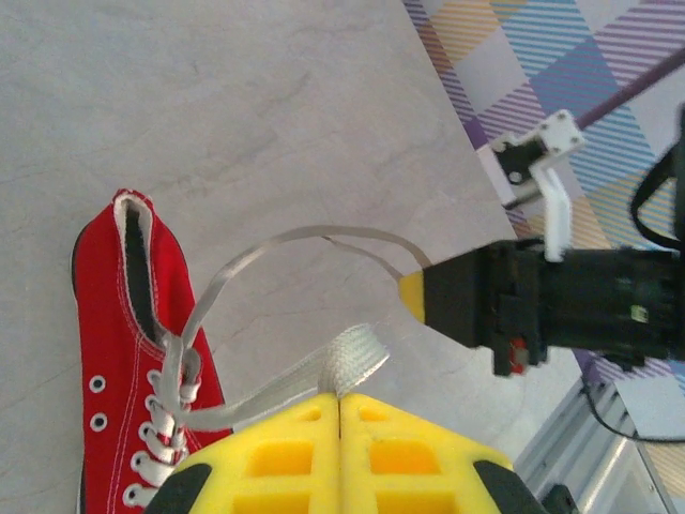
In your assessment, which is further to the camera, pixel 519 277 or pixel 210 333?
pixel 210 333

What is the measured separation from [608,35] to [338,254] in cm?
44.1

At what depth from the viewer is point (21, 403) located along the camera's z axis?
0.230 meters

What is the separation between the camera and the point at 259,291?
332 millimetres

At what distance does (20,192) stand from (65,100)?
0.078 m

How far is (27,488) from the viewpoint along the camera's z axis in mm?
220

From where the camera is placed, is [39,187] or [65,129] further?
[65,129]

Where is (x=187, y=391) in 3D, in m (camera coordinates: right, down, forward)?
(-0.079, 0.070, 0.222)

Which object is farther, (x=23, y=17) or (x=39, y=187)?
(x=23, y=17)

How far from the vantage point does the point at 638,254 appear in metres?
0.211

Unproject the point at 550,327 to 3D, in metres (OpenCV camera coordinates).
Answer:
(0.114, 0.037, 0.222)

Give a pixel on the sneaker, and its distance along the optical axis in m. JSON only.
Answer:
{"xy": [112, 343], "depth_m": 0.219}

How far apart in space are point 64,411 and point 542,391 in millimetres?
485

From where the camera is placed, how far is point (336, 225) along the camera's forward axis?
399mm

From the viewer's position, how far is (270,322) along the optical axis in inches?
12.95

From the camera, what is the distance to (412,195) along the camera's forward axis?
1.563 feet

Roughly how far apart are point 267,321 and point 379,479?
0.275 m

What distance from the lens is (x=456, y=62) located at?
65.2cm
